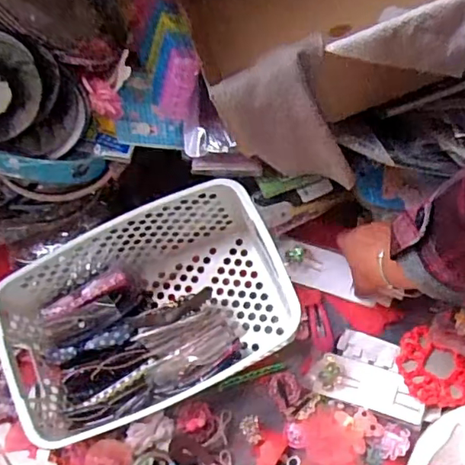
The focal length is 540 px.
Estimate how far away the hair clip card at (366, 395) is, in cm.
59.0
